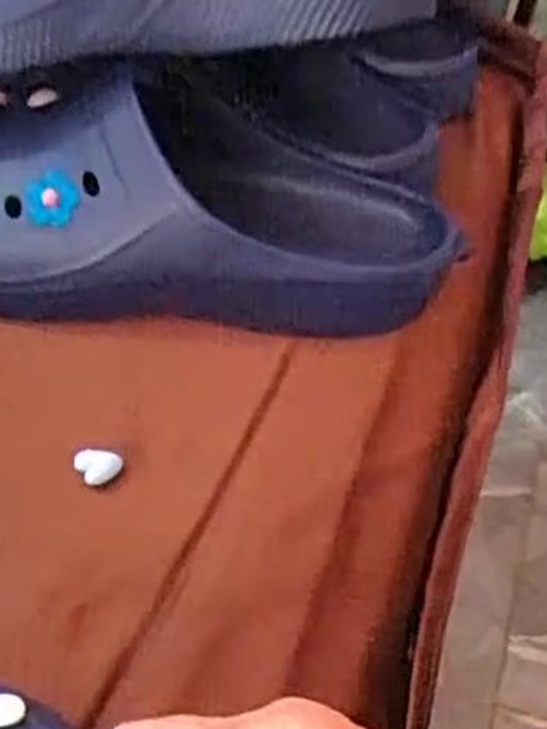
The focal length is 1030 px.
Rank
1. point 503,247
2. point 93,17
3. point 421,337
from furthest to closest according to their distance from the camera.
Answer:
point 503,247
point 421,337
point 93,17

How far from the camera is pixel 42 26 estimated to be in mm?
465

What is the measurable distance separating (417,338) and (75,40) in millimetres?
211

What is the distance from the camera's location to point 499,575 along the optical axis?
114.8 centimetres

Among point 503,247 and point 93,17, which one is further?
point 503,247

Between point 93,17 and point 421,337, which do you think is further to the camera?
point 421,337

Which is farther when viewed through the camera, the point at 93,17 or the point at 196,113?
the point at 196,113

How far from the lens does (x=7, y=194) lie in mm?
499

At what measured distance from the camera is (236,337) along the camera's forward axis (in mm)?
508

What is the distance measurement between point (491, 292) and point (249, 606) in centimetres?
25.2

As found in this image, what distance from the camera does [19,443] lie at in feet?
1.531

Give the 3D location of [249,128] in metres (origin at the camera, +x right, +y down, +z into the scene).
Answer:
(-0.012, -0.119, 0.541)

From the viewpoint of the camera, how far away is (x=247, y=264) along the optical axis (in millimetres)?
486

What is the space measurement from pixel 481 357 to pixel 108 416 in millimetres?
199

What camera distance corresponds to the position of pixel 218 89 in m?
0.534

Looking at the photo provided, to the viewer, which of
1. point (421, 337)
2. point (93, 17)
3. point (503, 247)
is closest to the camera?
point (93, 17)

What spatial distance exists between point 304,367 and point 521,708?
2.245 feet

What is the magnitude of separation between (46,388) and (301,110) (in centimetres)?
20.7

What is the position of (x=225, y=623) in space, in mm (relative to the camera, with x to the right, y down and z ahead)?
(-19, 105, 405)

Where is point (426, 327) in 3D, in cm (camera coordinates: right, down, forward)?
(7.7, -1.8, 52.6)

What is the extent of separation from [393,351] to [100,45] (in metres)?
0.195

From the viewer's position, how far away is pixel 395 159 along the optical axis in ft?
1.851

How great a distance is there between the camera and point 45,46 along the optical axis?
0.467 m
